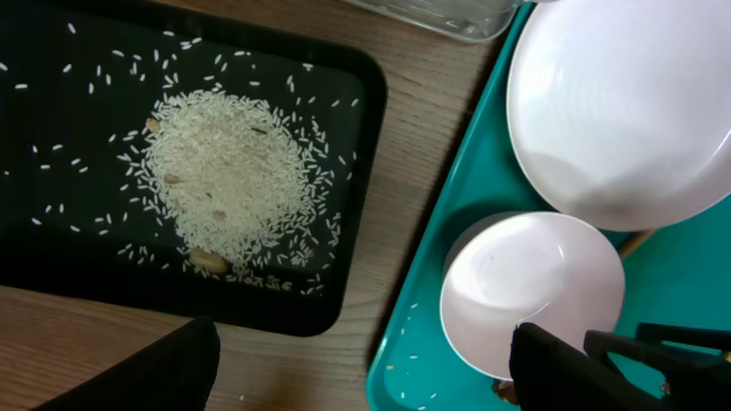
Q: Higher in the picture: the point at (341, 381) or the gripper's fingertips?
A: The gripper's fingertips.
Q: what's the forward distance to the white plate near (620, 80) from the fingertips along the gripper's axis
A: Roughly 18.8 centimeters.
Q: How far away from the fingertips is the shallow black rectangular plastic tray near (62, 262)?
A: Roughly 28.1 centimeters.
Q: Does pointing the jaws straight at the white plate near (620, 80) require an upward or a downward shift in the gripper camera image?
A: Up.
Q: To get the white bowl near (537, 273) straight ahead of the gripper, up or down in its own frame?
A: Down.
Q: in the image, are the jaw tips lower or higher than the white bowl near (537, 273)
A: Lower.
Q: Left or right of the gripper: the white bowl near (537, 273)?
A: Right.
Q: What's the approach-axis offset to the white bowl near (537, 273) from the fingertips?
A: Roughly 15.8 centimeters.
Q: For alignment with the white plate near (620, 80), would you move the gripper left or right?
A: Right.
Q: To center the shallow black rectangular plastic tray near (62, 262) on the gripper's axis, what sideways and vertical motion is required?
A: 22.2 centimeters left and 8.2 centimeters down.
